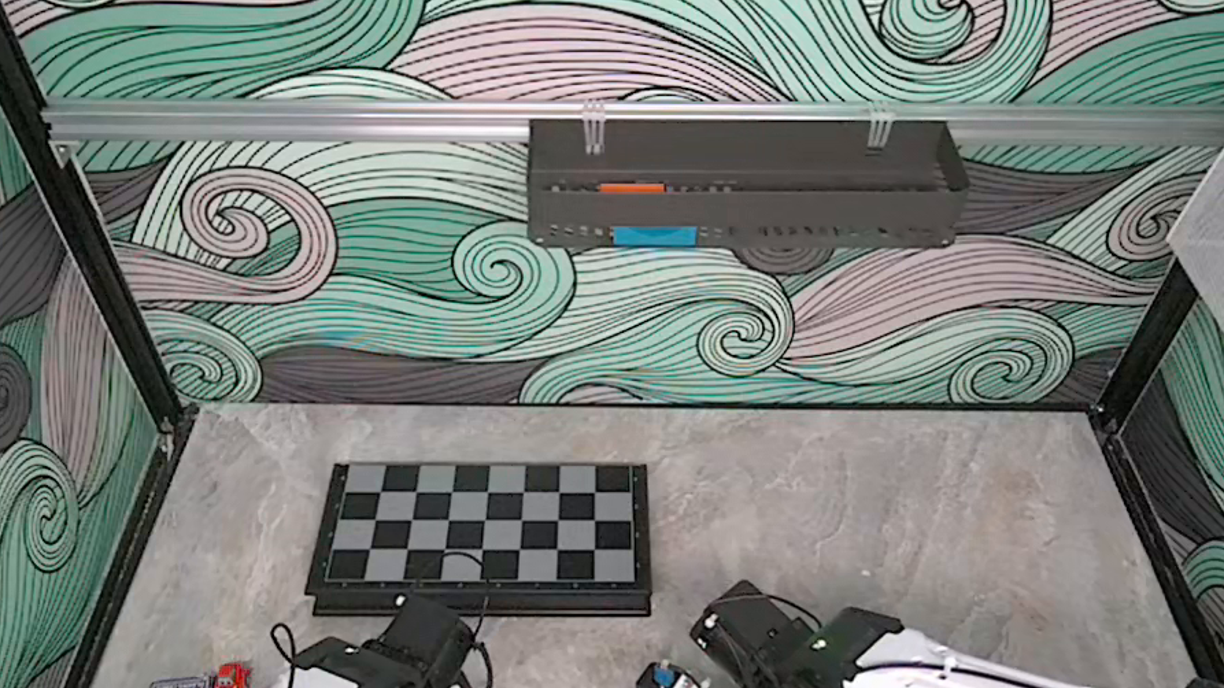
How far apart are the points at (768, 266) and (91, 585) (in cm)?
84.1
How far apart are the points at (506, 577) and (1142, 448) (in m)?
0.81
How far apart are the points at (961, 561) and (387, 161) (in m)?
0.75
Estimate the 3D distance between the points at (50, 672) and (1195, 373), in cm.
127.6
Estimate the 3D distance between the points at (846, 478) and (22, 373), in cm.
88.5
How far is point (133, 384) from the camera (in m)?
1.21
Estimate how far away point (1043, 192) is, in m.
1.05
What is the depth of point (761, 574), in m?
1.09
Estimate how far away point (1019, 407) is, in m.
1.27
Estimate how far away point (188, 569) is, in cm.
108.4
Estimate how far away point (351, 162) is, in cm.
103.4
